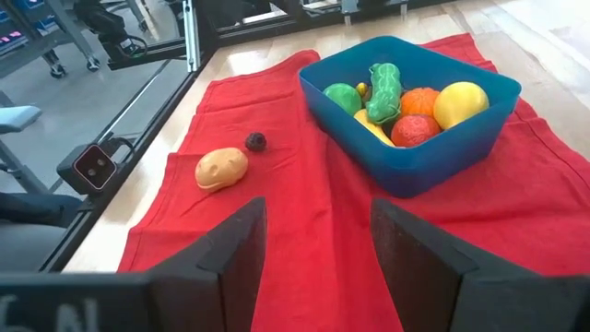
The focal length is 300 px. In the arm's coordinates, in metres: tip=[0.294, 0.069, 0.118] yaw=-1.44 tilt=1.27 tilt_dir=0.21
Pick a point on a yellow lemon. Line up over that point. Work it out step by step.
Yellow lemon: at (462, 100)
Where the gripper would land: below the picture
Offset right in the picture ~ 0.119 m
Offset up in the picture ~ 0.157 m
Picture right, in the arm's axes = (cos(yaw), sin(yaw)) = (cos(-1.44), sin(-1.44)) = (0.130, -0.991)
Picture up, in the arm's axes = (-sin(yaw), cos(yaw)) = (0.991, 0.130)
Move = offset right * picture right + offset up * picture up = 0.119 * (0.130, -0.991) + 0.157 * (0.991, 0.130) = (0.171, -0.098) m
New position = tip + move = (0.294, 0.069) + (0.171, -0.098) = (0.465, -0.029) m
Distance to move = sqrt(0.171**2 + (-0.098)**2) = 0.197 m
Lined up before moving (within 0.02 m)? 0.197 >= 0.02, so no
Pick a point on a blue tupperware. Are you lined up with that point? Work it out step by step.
Blue tupperware: at (407, 170)
Where the gripper would land: below the picture
Offset right in the picture ~ 0.058 m
Offset up in the picture ~ 0.103 m
Picture right, in the arm's axes = (cos(yaw), sin(yaw)) = (cos(-1.44), sin(-1.44)) = (0.130, -0.991)
Picture up, in the arm's axes = (-sin(yaw), cos(yaw)) = (0.991, 0.130)
Move = offset right * picture right + offset up * picture up = 0.058 * (0.130, -0.991) + 0.103 * (0.991, 0.130) = (0.110, -0.044) m
New position = tip + move = (0.294, 0.069) + (0.110, -0.044) = (0.404, 0.025) m
Distance to move = sqrt(0.110**2 + (-0.044)**2) = 0.118 m
Lined up (within 0.02 m)? 0.118 >= 0.02, so no
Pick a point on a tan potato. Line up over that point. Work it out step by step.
Tan potato: at (222, 166)
Where the gripper would land: below the picture
Offset right in the picture ~ -0.110 m
Offset up in the picture ~ 0.166 m
Picture right, in the arm's axes = (cos(yaw), sin(yaw)) = (cos(-1.44), sin(-1.44)) = (0.130, -0.991)
Picture up, in the arm's axes = (-sin(yaw), cos(yaw)) = (0.991, 0.130)
Move = offset right * picture right + offset up * picture up = -0.110 * (0.130, -0.991) + 0.166 * (0.991, 0.130) = (0.150, 0.131) m
New position = tip + move = (0.294, 0.069) + (0.150, 0.131) = (0.444, 0.200) m
Distance to move = sqrt(0.150**2 + 0.131**2) = 0.199 m
Lined up before moving (within 0.02 m)? 0.199 >= 0.02, so no
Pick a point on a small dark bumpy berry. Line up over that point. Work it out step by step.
Small dark bumpy berry: at (256, 139)
Where the gripper would land: below the picture
Offset right in the picture ~ -0.082 m
Offset up in the picture ~ 0.221 m
Picture right, in the arm's axes = (cos(yaw), sin(yaw)) = (cos(-1.44), sin(-1.44)) = (0.130, -0.991)
Picture up, in the arm's axes = (-sin(yaw), cos(yaw)) = (0.991, 0.130)
Move = offset right * picture right + offset up * picture up = -0.082 * (0.130, -0.991) + 0.221 * (0.991, 0.130) = (0.208, 0.110) m
New position = tip + move = (0.294, 0.069) + (0.208, 0.110) = (0.502, 0.179) m
Distance to move = sqrt(0.208**2 + 0.110**2) = 0.235 m
Lined up before moving (within 0.02 m)? 0.235 >= 0.02, so no
